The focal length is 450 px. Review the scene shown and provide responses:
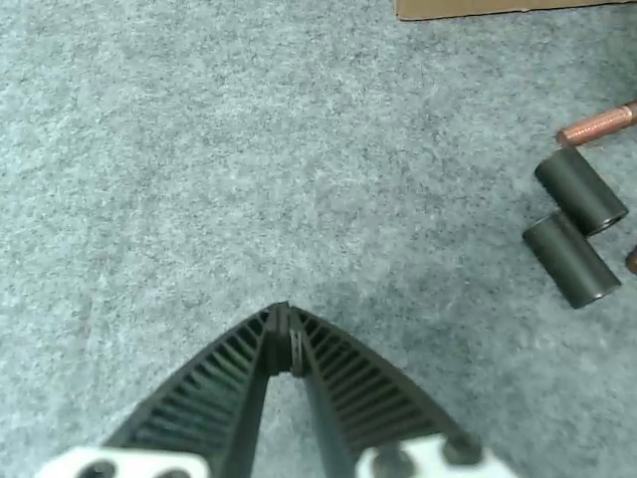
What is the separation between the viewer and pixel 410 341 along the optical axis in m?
0.169

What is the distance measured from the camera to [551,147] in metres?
0.201

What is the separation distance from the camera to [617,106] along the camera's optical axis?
0.210 m

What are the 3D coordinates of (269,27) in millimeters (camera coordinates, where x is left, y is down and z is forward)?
(26, -114, 241)

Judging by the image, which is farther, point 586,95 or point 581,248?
point 586,95

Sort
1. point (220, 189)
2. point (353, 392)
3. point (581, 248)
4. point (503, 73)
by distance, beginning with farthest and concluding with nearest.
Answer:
point (503, 73)
point (220, 189)
point (581, 248)
point (353, 392)

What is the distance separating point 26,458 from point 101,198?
0.105 meters

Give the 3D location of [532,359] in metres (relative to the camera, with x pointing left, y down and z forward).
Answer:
(-0.079, 0.044, 0.164)

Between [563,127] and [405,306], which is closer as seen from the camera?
[405,306]

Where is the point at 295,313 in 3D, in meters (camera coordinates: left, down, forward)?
(0.006, 0.020, 0.125)

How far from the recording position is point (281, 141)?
0.209 m

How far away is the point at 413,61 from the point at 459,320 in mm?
133

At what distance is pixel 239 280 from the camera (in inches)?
7.18

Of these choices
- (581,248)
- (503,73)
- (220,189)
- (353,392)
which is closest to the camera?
(353,392)

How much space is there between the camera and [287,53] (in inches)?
9.16

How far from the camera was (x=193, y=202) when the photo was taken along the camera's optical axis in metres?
0.198

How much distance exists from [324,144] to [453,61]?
0.266 feet

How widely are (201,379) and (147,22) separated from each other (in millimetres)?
222

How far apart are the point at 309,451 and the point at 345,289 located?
0.060 meters

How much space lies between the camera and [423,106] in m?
0.215

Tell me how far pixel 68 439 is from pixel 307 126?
15.9 cm

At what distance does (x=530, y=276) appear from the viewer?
0.581 feet

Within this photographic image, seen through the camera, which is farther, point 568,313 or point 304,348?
point 568,313
